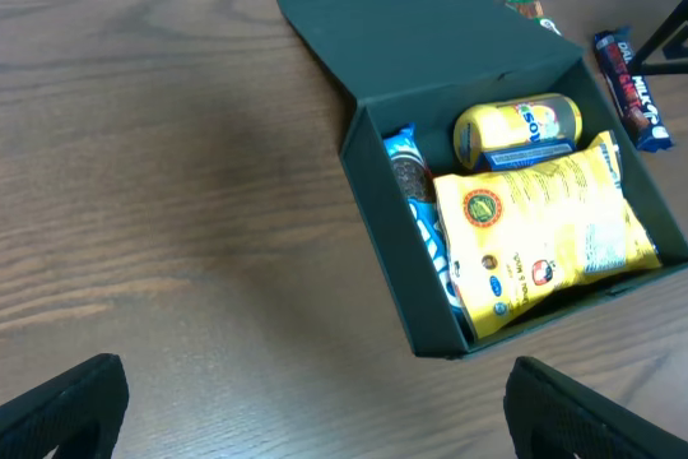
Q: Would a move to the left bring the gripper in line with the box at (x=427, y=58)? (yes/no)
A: No.
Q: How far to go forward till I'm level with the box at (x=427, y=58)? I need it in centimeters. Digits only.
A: 28.8
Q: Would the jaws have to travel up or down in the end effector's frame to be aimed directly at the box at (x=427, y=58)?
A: up
